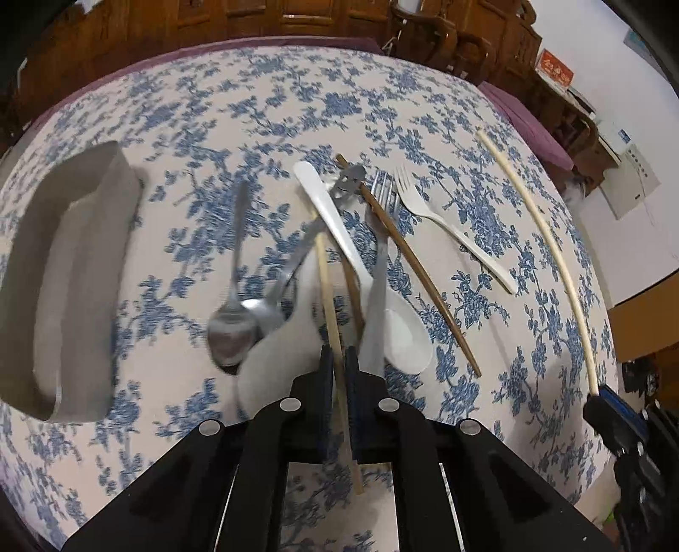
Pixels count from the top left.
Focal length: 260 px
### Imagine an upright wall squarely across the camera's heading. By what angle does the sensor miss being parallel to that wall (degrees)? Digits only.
64

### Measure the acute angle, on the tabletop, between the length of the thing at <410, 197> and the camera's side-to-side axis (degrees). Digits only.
49

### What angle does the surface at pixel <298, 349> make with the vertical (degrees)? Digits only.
84

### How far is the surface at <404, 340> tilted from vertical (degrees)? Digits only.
89

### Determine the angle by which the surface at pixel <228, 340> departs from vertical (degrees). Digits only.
89

